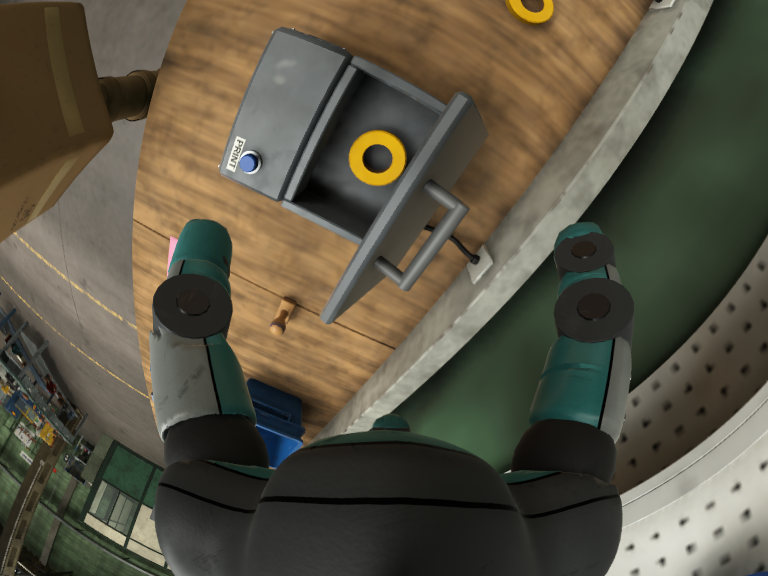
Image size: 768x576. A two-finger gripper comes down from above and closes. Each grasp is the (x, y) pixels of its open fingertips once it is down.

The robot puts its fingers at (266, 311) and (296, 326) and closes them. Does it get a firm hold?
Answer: Yes

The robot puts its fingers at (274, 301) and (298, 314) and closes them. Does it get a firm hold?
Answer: No

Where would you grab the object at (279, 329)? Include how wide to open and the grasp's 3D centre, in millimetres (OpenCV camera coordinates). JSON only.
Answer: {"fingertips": [[269, 314], [292, 326]], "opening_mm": 51, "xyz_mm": [-202, 64, 569]}

